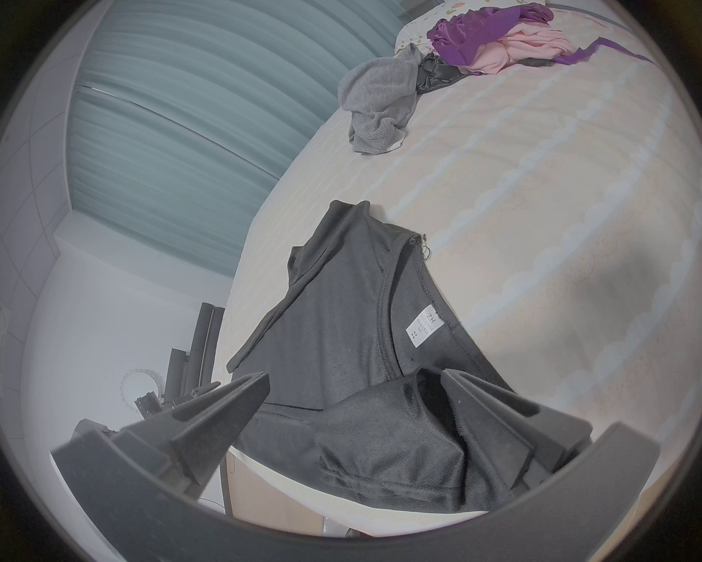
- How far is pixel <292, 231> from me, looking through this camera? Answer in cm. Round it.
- ~48 cm.
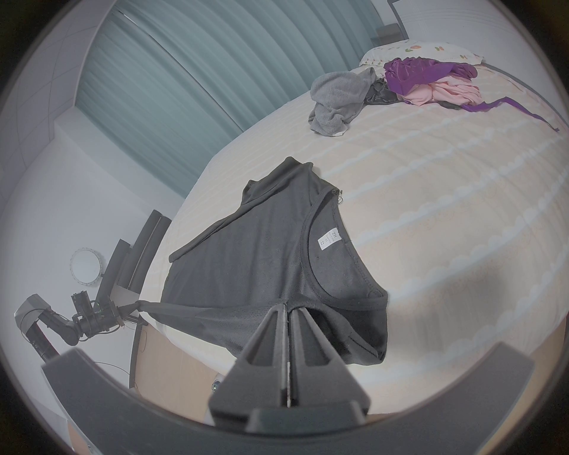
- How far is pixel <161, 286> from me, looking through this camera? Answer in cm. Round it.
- ~50 cm.
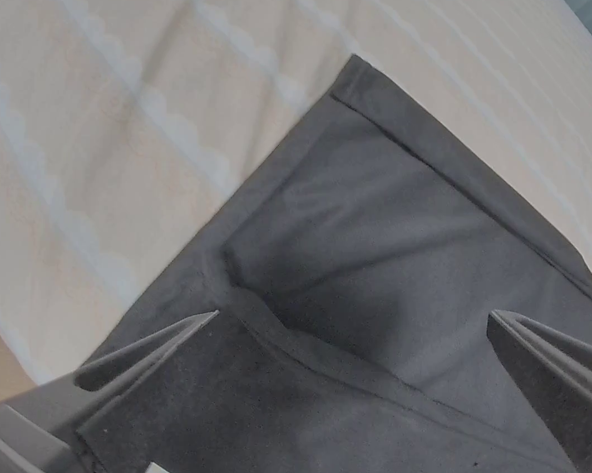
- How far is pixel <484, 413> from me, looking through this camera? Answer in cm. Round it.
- ~17 cm.
